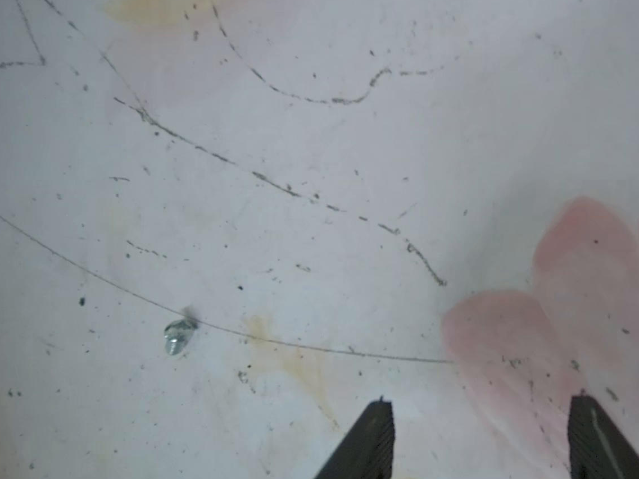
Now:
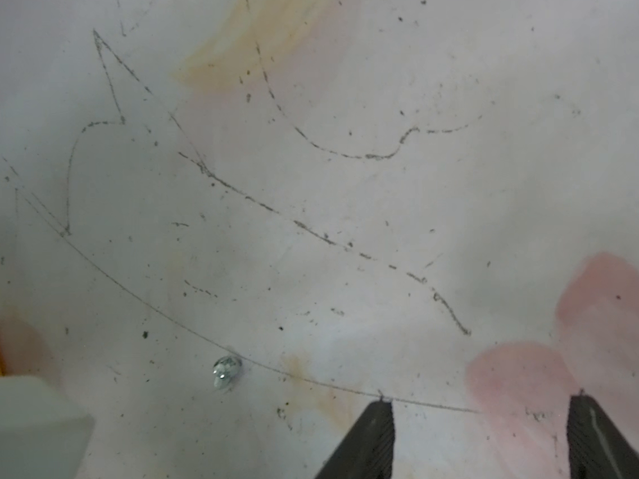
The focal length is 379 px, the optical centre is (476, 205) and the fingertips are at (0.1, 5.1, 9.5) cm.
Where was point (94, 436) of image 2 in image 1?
[26, 415]
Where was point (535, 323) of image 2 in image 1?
[513, 270]
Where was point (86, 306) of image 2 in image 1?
[7, 273]
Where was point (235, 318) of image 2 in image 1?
[188, 279]
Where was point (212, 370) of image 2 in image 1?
[163, 335]
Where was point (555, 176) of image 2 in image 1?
[534, 120]
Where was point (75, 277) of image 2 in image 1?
out of view
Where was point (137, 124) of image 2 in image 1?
[61, 66]
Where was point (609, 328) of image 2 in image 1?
[586, 272]
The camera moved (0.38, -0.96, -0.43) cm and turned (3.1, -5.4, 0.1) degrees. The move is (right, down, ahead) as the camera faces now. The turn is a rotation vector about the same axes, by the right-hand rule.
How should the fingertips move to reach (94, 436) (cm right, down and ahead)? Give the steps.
Match in image 1: (26, 415)
Lens distortion: small, but non-square pixels can throw off triangulation
Depth by eye ≈ 20.8 cm
Right of the camera ≈ -21.0 cm
Down from the camera ≈ 11.9 cm
From the fingertips = (right, down, depth) - fingertips = (-21.0, 11.9, 20.8) - (0.1, 5.1, 9.5) = (-21.1, 6.8, 11.3) cm
Between the fingers? no
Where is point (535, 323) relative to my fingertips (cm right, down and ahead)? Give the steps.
Match in image 1: (513, 270)
Lens distortion: small, but non-square pixels can throw off triangulation
Depth by eye ≈ 12.2 cm
Right of the camera ≈ 1.9 cm
Down from the camera ≈ 3.5 cm
From the fingertips = (right, down, depth) - fingertips = (1.9, 3.5, 12.2) - (0.1, 5.1, 9.5) = (1.8, -1.6, 2.7) cm
Between the fingers? no
